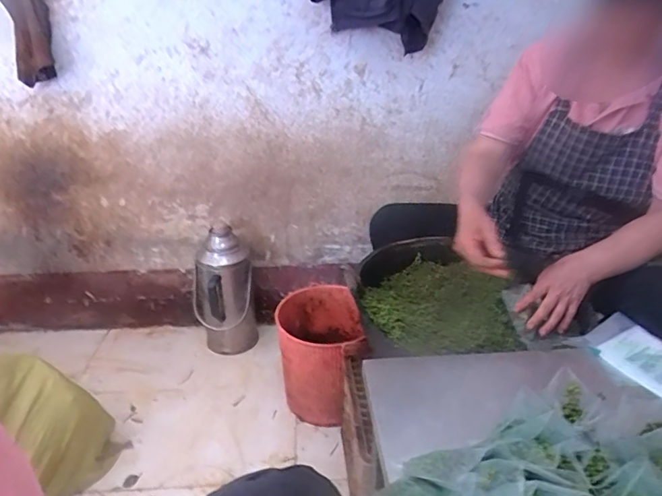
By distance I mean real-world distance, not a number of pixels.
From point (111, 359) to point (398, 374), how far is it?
109.7cm

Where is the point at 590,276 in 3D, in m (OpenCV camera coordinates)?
(0.518, 0.057, 0.977)

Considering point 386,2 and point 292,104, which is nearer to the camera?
point 386,2

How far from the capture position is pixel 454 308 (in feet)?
3.367

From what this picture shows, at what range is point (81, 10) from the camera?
1240mm

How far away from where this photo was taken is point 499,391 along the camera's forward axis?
2.237ft

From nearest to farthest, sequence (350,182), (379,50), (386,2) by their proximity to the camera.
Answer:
(386,2)
(379,50)
(350,182)

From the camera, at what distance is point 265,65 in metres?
1.318

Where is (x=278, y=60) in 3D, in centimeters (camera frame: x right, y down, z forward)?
(-14.3, -50.6, 132.0)

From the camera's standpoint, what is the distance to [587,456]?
0.499m

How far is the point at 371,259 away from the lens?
1.284m

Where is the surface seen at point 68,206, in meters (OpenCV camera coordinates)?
(-0.791, -0.125, 1.472)

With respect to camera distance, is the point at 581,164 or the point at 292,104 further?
the point at 292,104

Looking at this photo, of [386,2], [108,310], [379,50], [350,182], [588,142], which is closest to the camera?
[588,142]

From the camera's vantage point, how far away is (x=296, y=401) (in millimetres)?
1221

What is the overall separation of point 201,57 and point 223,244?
1.669ft

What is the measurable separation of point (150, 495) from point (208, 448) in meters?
0.172

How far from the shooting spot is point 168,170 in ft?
4.780

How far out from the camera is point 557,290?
94.8cm

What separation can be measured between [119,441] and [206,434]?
0.688 ft

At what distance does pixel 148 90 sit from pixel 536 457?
4.208ft

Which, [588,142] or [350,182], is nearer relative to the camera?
[588,142]

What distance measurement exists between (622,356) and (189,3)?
1230mm
